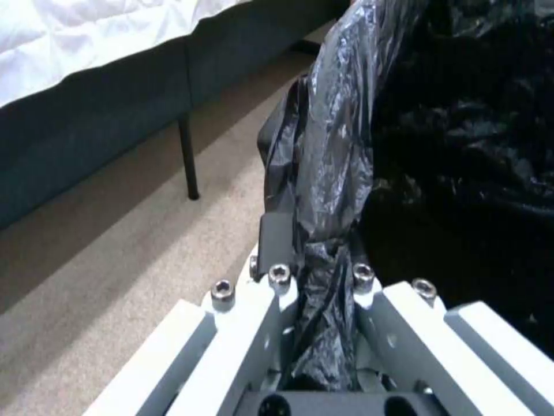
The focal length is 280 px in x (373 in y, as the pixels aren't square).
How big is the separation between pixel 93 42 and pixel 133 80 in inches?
3.59

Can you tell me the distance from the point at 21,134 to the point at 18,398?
0.297m

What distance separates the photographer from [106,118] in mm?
436

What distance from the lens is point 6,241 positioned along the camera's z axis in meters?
0.585

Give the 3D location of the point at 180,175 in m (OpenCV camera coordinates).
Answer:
(-0.259, -0.064, 0.760)

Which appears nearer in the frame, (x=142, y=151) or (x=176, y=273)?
(x=176, y=273)

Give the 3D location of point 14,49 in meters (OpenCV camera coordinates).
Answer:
(-0.278, -0.125, 0.297)

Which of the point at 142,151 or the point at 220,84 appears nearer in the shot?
the point at 220,84

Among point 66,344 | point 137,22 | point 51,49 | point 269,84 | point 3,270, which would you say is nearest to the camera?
point 51,49

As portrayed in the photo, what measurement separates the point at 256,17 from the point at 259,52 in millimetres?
74

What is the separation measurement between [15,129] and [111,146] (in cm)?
13.2

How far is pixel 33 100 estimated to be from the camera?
0.343 metres

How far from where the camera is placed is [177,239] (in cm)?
62.3

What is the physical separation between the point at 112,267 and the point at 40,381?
17.7cm

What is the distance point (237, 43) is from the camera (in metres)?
0.656

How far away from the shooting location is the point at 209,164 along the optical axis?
0.798m

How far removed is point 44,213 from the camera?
638 millimetres

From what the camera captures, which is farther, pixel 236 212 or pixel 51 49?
pixel 236 212

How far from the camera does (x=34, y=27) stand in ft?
0.997

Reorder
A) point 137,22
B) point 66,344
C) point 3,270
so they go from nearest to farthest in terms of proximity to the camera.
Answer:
point 137,22 → point 66,344 → point 3,270

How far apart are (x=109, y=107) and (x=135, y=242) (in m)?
0.250

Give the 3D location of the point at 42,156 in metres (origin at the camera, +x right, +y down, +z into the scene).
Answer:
(-0.314, -0.051, 0.375)

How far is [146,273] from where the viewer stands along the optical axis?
1.843ft
